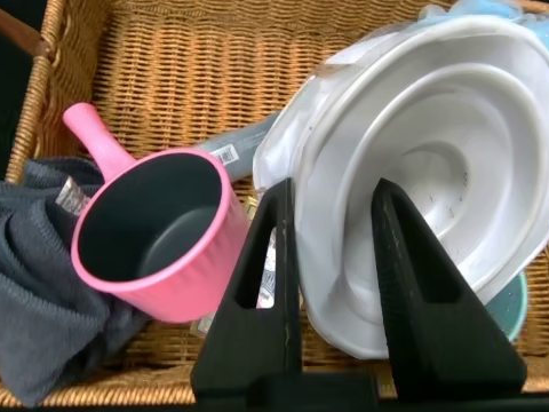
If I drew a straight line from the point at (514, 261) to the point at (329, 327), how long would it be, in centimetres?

around 7.2 centimeters

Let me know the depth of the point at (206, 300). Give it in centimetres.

around 19.5 centimeters

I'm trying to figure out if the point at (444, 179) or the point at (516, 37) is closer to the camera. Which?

the point at (516, 37)

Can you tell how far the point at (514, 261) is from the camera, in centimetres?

around 12.6 centimeters

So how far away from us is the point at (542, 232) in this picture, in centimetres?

around 12.2 centimeters

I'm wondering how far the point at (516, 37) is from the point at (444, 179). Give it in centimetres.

around 5.0 centimeters

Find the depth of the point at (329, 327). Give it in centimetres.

around 11.3 centimeters

